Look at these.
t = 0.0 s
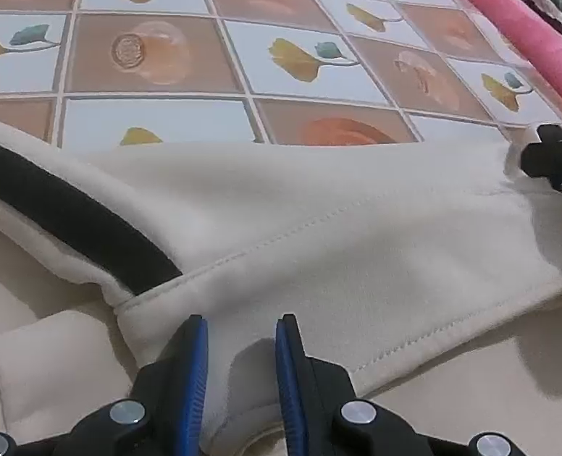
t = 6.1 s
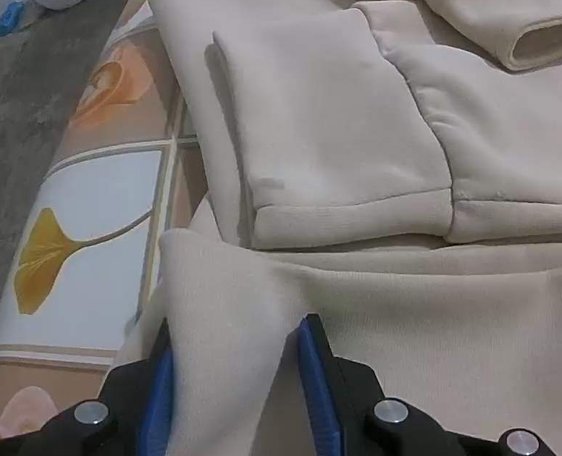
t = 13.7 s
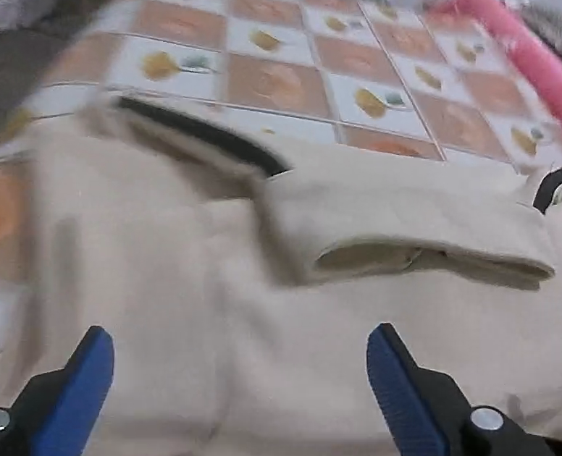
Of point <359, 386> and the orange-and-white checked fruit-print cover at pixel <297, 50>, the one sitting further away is the orange-and-white checked fruit-print cover at pixel <297, 50>.
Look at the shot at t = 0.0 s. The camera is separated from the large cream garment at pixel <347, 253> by 5.4 in.
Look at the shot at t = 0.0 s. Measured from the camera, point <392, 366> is 4.9 in away.
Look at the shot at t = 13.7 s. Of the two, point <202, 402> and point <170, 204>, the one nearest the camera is point <202, 402>.
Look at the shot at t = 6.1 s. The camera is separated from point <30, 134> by 37.3 in.
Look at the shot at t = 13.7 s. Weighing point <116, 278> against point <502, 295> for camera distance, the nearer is point <116, 278>.
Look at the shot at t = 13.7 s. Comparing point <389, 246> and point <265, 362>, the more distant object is point <389, 246>.
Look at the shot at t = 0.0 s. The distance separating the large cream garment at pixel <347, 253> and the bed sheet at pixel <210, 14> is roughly 9.1 in.
